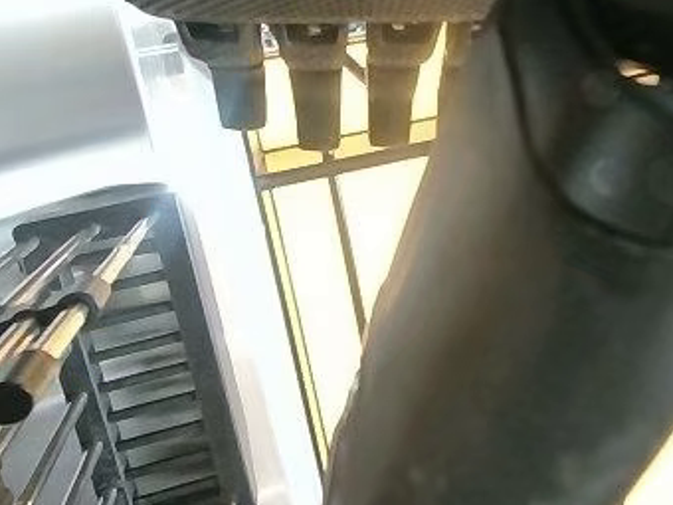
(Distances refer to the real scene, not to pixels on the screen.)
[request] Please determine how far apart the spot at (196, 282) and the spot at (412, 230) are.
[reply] 0.329 meters or so.
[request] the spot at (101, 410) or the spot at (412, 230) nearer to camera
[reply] The spot at (412, 230).
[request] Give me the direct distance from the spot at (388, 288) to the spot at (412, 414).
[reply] About 0.015 meters apart.
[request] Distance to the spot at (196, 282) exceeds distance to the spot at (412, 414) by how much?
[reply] 0.311 meters behind.
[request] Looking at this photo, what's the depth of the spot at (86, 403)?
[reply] Its depth is about 0.382 meters.
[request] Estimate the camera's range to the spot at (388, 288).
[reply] 0.074 meters.
